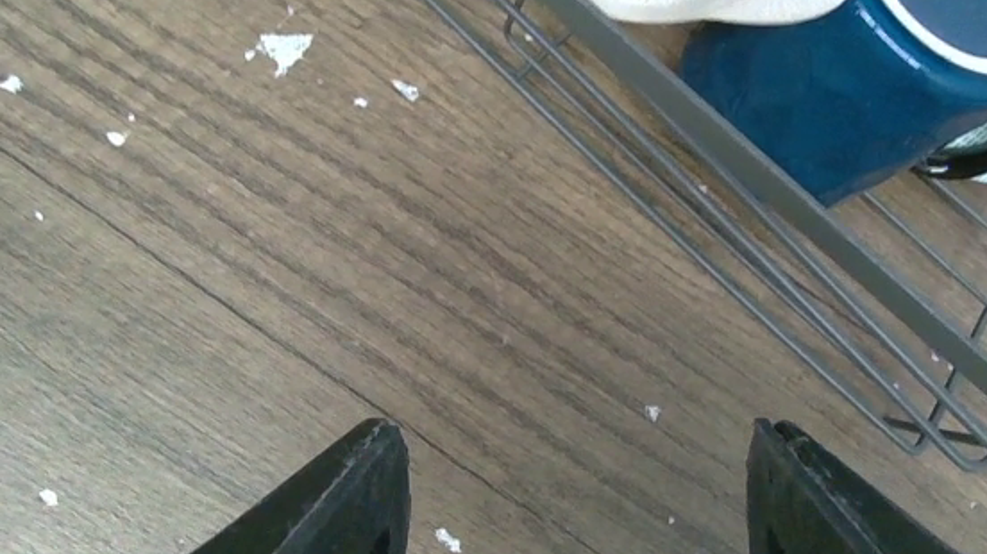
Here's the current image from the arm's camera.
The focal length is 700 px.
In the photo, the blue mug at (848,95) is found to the right of the gripper.
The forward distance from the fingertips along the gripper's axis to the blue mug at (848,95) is 12 cm.
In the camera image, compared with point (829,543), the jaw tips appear higher.
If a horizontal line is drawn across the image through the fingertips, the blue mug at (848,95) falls above it.
